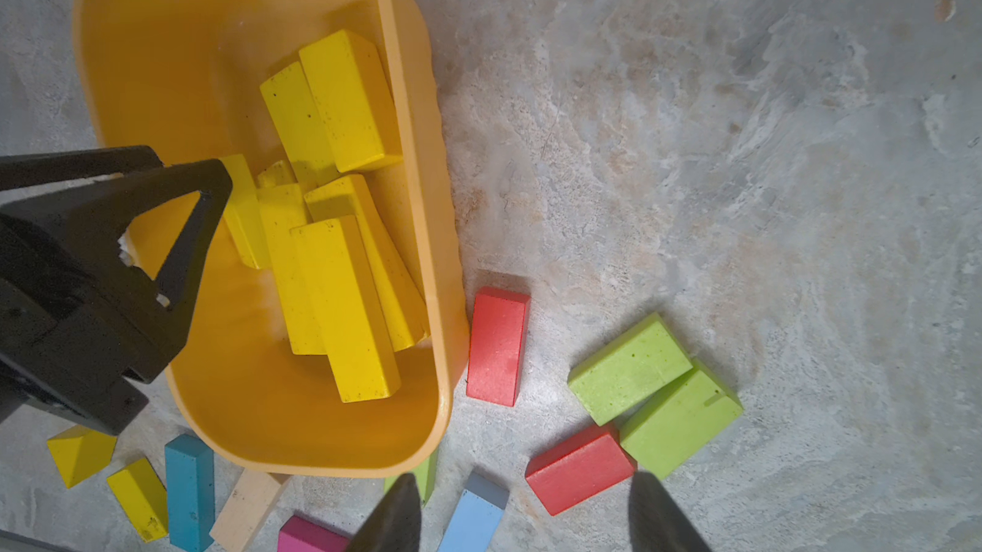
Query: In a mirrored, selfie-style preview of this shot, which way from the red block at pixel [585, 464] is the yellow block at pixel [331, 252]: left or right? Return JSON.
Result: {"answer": "right"}
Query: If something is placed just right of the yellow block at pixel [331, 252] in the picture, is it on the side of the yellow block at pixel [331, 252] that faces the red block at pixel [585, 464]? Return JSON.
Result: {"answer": "yes"}
